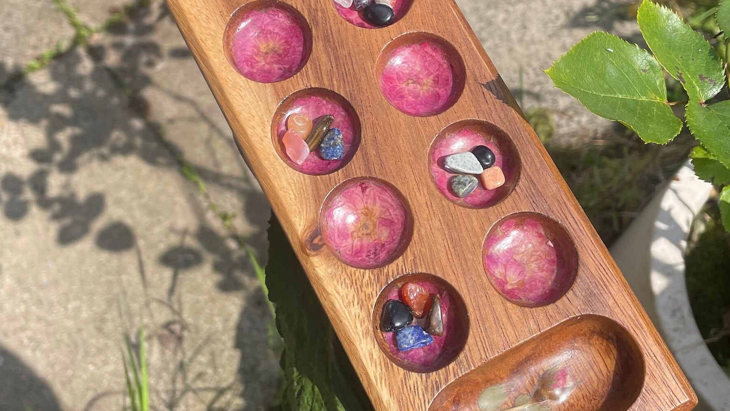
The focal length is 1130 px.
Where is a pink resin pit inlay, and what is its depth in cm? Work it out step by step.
Location: (440, 341)
Opposite edges: (419, 371), (436, 280)
Span in pixels = sqrt((436 - 419)**2 + (371 - 280)**2) = 93 px
Physical span ~ 4.4 cm
Distance = focal length * physical span / span in pixels = 1130 * 4.4 / 93 = 53.5 cm
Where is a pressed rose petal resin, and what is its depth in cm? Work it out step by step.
Location: (529, 259)
Opposite edges: (490, 229), (568, 289)
Span in pixels = sqrt((568 - 490)**2 + (289 - 229)**2) = 98 px
Physical span ~ 4.8 cm
Distance = focal length * physical span / span in pixels = 1130 * 4.8 / 98 = 55.3 cm
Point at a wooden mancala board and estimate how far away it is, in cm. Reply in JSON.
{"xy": [395, 127], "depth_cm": 55.5}
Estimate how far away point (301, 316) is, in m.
0.616
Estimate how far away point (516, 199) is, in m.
0.545
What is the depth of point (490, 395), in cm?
53.4
